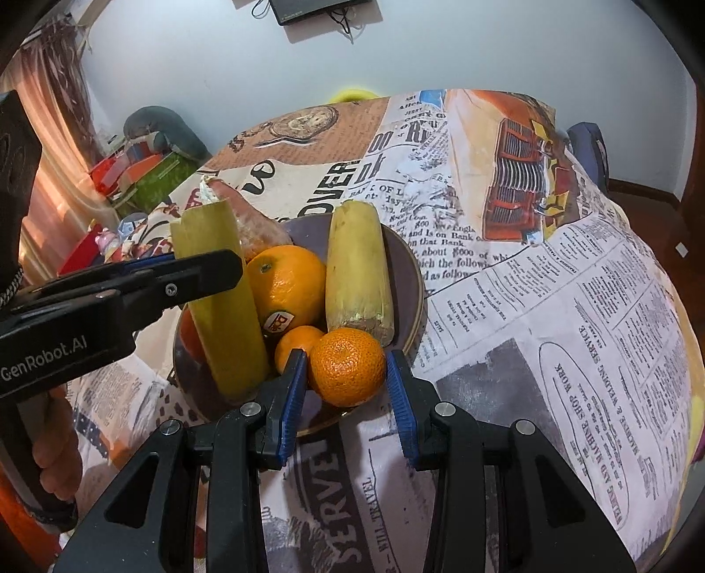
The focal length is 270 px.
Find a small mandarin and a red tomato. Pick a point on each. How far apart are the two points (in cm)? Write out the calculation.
Small mandarin: pixel (347, 367), depth ≈ 10.9 cm
Red tomato: pixel (190, 335), depth ≈ 15.9 cm
Difference across the image ≈ 10.4 cm
Depth difference = 15.9 - 10.9 = 5.0 cm
Straight-line distance = sqrt(difference across the image^2 + depth difference^2) = sqrt(10.4^2 + 5.0^2) = 11.5 cm
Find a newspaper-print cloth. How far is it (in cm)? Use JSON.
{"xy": [551, 309], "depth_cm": 13.7}
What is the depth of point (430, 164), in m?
0.267
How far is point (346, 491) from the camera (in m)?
0.111
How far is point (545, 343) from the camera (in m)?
0.128
